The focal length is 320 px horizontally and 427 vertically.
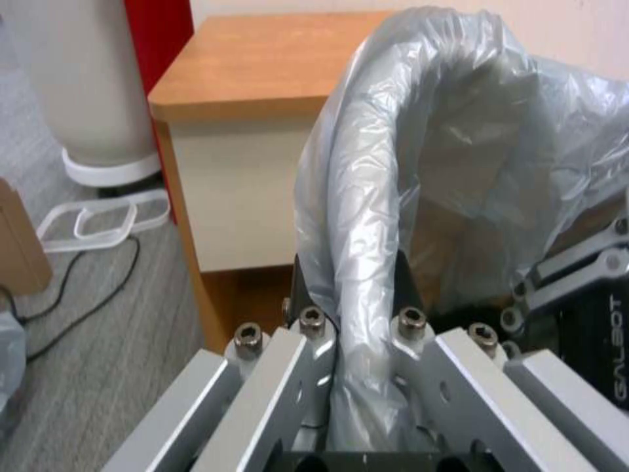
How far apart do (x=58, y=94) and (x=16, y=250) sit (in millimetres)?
310

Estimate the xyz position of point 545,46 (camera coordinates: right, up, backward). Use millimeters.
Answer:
(474, 291, -651)

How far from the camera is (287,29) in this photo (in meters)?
0.465

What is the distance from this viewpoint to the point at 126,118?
0.869 meters

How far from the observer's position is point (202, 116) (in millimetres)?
288

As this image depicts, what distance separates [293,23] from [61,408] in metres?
0.645

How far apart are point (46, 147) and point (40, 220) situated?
43.4 centimetres

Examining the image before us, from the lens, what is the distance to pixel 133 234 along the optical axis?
0.886 metres

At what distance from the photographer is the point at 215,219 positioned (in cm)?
35.5

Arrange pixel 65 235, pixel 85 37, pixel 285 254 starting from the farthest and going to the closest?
pixel 65 235
pixel 85 37
pixel 285 254

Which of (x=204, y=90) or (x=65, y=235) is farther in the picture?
(x=65, y=235)

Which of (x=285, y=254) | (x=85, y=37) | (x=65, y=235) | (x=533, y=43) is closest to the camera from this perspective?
(x=285, y=254)

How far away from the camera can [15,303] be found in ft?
2.372

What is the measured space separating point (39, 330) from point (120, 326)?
0.553ft

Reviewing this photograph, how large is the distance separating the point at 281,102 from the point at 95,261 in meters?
0.759

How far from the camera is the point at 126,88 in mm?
841

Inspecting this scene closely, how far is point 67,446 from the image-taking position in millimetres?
534

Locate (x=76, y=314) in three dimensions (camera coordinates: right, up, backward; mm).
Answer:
(-529, -131, -707)

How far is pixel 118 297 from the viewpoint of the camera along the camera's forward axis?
0.742 metres

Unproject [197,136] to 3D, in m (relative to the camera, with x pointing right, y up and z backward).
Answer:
(-0.112, 0.072, -0.308)

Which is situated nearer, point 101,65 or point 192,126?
point 192,126

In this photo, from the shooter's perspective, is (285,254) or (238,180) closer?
(238,180)

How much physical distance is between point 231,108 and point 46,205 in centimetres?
101.9
